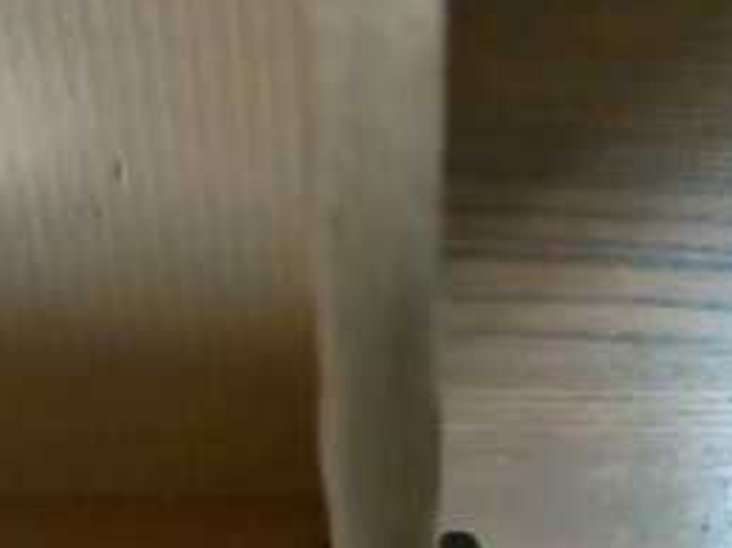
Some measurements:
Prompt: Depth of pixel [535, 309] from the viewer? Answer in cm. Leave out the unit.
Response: 21.0

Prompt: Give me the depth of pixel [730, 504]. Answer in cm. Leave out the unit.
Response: 22.4

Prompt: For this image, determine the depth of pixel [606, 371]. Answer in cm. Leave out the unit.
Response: 21.4

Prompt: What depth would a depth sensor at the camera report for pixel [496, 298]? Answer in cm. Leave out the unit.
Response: 21.0

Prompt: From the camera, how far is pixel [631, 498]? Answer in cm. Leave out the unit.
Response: 22.5

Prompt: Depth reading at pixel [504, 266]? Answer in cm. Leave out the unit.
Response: 20.7

